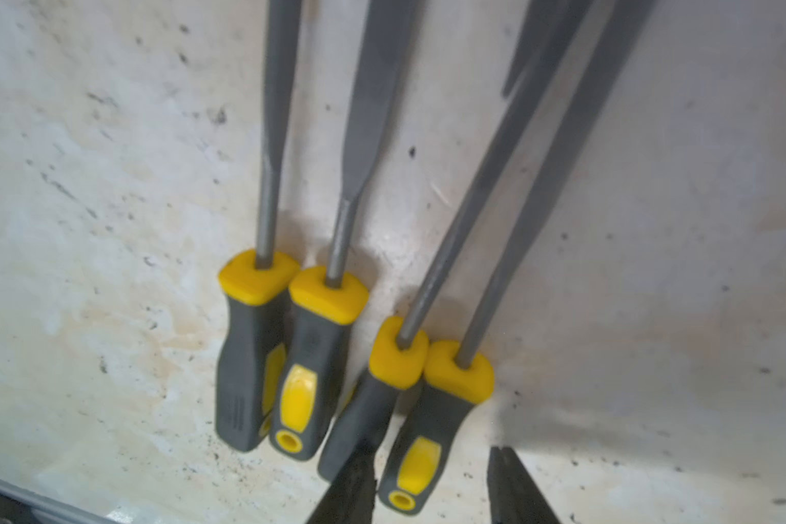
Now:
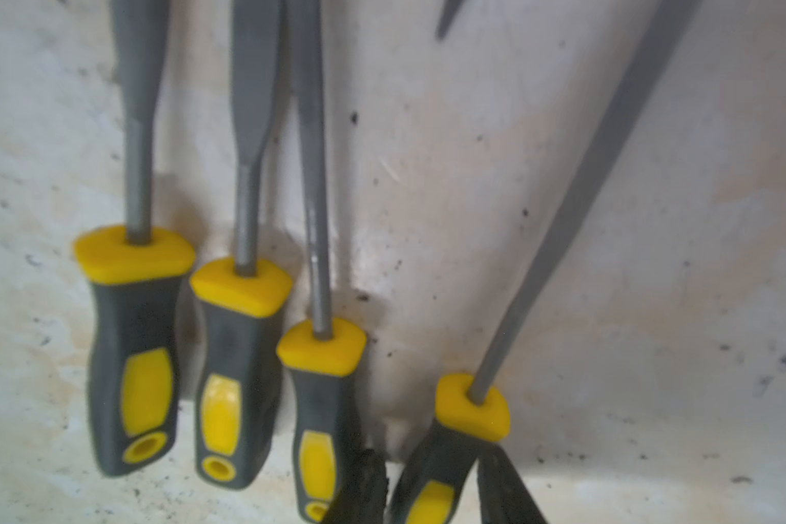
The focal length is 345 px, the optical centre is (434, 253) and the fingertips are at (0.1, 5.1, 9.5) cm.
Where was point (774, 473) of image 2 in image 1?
out of view
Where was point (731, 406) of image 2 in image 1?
[772, 427]
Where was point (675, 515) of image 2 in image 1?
out of view
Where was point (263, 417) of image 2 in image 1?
[332, 403]
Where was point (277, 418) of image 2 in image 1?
[339, 403]
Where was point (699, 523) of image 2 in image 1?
out of view
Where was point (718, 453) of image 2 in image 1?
[758, 472]
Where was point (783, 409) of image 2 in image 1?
out of view
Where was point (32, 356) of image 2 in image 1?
[143, 338]
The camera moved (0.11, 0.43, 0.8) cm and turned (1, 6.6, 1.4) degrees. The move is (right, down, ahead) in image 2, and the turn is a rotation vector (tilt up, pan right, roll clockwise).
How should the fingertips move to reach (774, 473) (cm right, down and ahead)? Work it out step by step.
In image 1: out of view, so can't triangulate
Estimated depth ≈ 8.4 cm
Right of the camera ≈ 8.4 cm
Down from the camera ≈ 5.0 cm
Offset = (right, down, depth) − fingertips = (8.4, 5.0, 8.4) − (0.1, 5.1, 9.5) = (8.3, -0.1, -1.1) cm
Would closing now pinch that exact spot? no
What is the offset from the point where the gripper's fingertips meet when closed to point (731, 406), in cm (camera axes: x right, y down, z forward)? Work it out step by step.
In image 1: (772, 427)
Lens distortion: small
With the camera's turn undone = (772, 427) rotated by (-1, -6.6, -1.4) degrees = (708, 410)
Parallax in x = 708 − 731 = -23 px
Pixels from centre = 708 − 434 = 274 px
Depth = (focal length × move right − pixels from centre × move ahead) ÷ parallax = (345 × 0.11 − 274 × 0.8) ÷ (-23) = (37.95 − 219.2) ÷ (-23) = -181.25 ÷ (-23) = 7.9 cm
Right of the camera ≈ 6.8 cm
Down from the camera ≈ 3.3 cm
Offset = (right, down, depth) − fingertips = (6.8, 3.3, 7.9) − (0.1, 5.1, 9.5) = (6.7, -1.8, -1.6) cm
Would closing now pinch that exact spot? no
